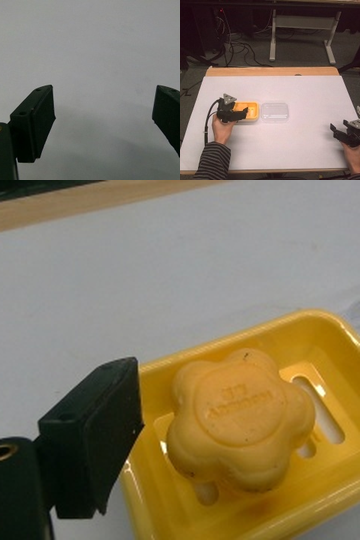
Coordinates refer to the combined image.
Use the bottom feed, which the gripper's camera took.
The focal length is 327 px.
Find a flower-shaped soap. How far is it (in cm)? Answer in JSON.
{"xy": [242, 417], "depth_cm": 12.9}
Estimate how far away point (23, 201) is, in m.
0.329
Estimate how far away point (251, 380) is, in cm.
13.9
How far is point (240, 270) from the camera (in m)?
0.247
